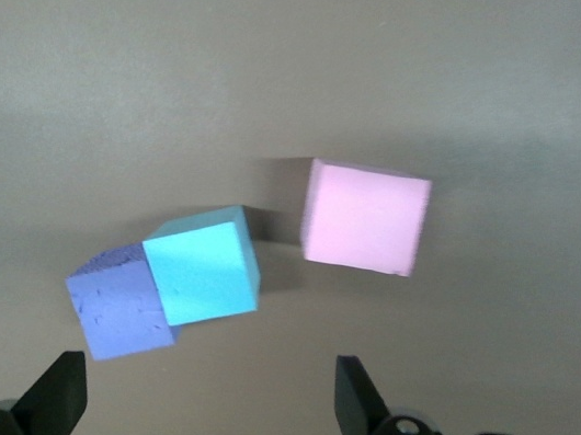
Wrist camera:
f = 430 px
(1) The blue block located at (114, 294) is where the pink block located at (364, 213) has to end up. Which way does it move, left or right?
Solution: Left
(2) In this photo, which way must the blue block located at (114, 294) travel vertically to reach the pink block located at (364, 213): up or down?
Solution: Up
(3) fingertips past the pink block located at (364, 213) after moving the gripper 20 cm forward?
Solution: Yes
